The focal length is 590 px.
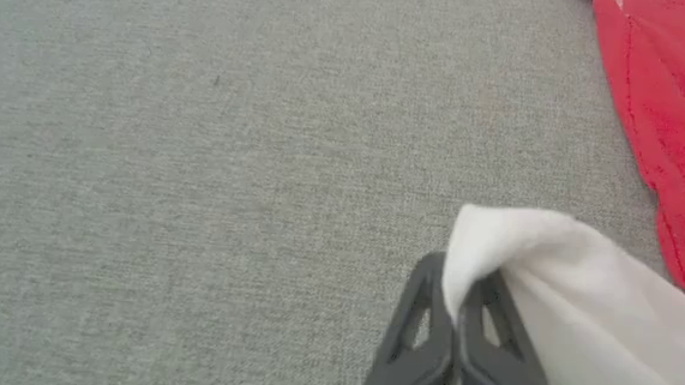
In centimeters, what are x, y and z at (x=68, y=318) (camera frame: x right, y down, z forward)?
(-7.7, 3.6, 18.9)

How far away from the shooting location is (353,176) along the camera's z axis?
0.218m

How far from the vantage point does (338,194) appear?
21.2cm

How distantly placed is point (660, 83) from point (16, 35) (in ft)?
0.971

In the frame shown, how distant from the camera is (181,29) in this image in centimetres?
30.4

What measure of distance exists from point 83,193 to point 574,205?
169 millimetres

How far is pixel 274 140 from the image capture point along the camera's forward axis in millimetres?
235

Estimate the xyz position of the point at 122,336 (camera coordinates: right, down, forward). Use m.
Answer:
(-0.060, 0.041, 0.182)

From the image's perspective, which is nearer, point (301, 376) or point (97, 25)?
point (301, 376)

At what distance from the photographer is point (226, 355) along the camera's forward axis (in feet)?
0.572

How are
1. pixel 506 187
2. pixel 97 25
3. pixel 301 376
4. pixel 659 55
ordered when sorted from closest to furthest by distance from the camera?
pixel 301 376, pixel 506 187, pixel 659 55, pixel 97 25

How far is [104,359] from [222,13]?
0.632 ft

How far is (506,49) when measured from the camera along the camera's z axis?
0.908ft

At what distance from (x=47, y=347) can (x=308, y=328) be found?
71 mm

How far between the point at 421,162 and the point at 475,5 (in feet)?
0.455

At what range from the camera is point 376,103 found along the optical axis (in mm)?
249

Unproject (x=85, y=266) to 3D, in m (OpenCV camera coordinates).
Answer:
(-0.077, 0.023, 0.201)

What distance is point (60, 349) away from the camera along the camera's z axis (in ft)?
0.595

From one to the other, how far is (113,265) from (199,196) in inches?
1.37

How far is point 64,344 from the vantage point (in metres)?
0.182

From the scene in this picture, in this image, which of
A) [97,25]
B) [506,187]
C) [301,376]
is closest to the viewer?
[301,376]

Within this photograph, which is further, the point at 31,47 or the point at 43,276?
the point at 31,47

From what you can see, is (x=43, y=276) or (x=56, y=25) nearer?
(x=43, y=276)
